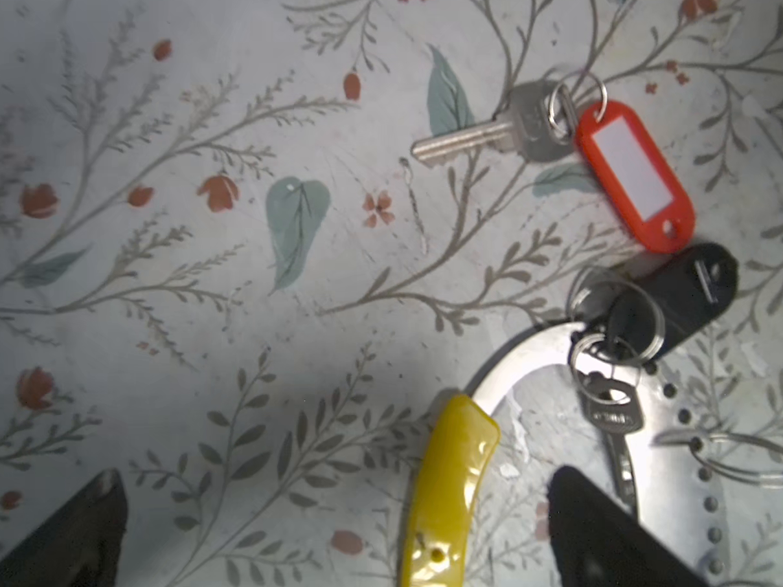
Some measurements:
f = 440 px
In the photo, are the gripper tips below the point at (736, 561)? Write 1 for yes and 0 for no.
0.
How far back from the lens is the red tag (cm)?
Roughly 13.5cm.
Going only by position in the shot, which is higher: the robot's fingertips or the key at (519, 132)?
The key at (519, 132).
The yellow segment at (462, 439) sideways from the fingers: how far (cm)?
Right 3.8cm.
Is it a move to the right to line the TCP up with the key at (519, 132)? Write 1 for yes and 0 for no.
1
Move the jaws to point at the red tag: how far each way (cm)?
Right 9.6cm, up 4.3cm.
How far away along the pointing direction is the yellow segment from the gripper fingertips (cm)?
Roughly 2.7cm.
